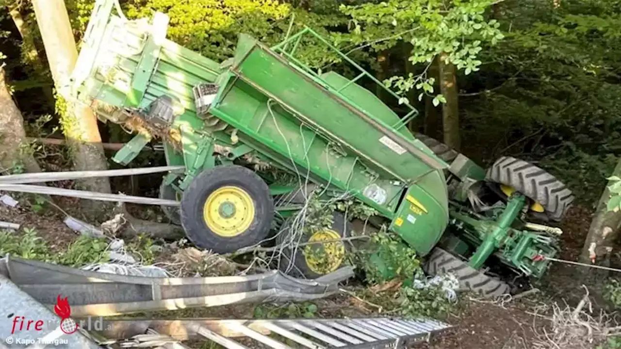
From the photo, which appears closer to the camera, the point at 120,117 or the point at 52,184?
the point at 120,117

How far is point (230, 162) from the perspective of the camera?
636 centimetres

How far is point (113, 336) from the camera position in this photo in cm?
340

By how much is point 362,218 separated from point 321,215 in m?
0.50

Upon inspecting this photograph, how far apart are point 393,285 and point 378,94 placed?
597 centimetres

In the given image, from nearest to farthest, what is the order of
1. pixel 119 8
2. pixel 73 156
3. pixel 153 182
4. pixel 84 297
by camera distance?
pixel 84 297 < pixel 119 8 < pixel 73 156 < pixel 153 182

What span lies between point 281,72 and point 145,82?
131 cm

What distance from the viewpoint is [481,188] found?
8109 mm

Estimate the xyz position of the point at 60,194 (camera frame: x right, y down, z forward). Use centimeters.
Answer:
(-234, 19, 566)

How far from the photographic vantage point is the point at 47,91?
1027 centimetres

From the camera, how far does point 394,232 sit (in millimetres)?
6648

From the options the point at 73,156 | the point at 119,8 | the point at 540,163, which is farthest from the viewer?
the point at 540,163

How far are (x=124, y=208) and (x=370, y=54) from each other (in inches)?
246

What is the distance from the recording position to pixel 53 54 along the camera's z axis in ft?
21.9

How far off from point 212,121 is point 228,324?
2.66 meters

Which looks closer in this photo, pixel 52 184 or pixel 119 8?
pixel 119 8

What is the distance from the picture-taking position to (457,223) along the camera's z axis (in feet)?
25.1

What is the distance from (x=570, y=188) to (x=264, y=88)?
281 inches

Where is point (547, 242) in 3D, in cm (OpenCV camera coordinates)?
(276, 80, 704)

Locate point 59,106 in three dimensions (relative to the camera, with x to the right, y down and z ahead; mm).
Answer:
(-2904, -783, 6984)

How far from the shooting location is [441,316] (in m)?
5.80

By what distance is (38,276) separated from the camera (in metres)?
3.29

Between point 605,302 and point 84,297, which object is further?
point 605,302
